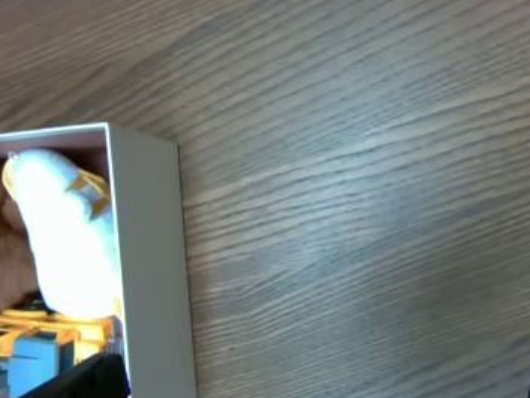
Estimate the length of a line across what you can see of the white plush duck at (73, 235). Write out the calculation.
Actual size ≈ 11.6 cm
Endpoints: (44, 149), (101, 316)
Size in pixels = √((101 − 44)² + (316 − 149)²) = 176 px
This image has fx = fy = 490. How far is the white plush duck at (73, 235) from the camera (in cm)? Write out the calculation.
Distance from the camera = focal length × actual size / size in pixels = 490 × 11.6 / 176 = 32.3 cm
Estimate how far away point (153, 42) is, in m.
0.37
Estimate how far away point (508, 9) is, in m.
0.33
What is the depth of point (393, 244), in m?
0.34
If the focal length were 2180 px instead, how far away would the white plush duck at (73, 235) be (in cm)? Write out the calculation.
Distance from the camera = focal length × actual size / size in pixels = 2180 × 11.6 / 176 = 143.7 cm
